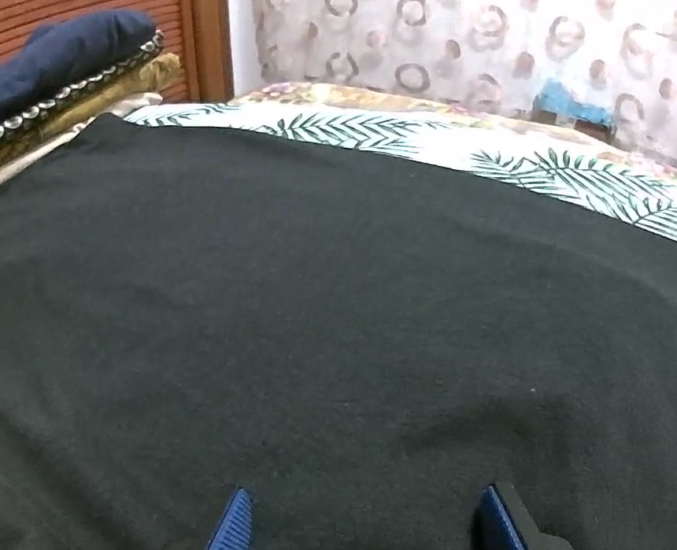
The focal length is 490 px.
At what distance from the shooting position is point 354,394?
135 millimetres

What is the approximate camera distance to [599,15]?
1.530m

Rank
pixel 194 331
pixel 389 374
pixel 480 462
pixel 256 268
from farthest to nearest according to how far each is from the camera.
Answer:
pixel 256 268, pixel 194 331, pixel 389 374, pixel 480 462

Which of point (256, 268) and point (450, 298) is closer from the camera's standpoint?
point (450, 298)

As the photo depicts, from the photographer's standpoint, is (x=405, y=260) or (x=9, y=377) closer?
(x=9, y=377)

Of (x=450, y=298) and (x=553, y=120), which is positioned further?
(x=553, y=120)

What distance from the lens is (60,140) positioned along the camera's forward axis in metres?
0.390

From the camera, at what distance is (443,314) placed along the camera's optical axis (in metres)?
0.162

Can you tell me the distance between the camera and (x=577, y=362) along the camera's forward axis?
13.4 centimetres

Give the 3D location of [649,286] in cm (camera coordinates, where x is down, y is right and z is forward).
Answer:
(-0.1, 12.8, 17.3)

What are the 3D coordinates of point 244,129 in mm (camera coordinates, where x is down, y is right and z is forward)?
(-119, -75, 376)

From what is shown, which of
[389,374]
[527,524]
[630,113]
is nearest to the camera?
[527,524]

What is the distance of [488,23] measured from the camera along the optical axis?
1754 mm

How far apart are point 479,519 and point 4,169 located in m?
0.437

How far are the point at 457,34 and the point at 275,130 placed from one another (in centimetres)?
180.5

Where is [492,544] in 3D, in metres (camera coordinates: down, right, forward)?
(0.058, 0.034, 0.089)

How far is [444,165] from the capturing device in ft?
0.996

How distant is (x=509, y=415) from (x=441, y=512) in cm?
3.5

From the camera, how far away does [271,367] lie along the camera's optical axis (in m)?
0.146

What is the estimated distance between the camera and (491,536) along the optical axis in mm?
91

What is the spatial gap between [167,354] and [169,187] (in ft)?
0.464

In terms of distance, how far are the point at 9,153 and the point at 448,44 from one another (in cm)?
190.2

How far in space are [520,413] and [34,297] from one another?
0.197 m
